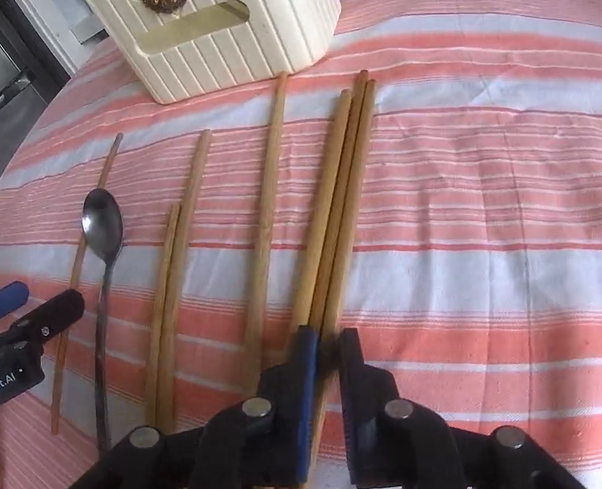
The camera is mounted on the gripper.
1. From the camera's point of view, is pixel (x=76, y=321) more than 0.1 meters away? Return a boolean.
true
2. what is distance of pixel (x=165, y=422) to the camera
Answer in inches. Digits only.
5.2
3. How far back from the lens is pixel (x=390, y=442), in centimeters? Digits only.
7.1
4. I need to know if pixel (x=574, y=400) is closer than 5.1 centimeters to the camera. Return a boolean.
false
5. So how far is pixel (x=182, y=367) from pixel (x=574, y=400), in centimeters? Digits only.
15.3
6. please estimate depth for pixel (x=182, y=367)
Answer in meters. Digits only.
0.144
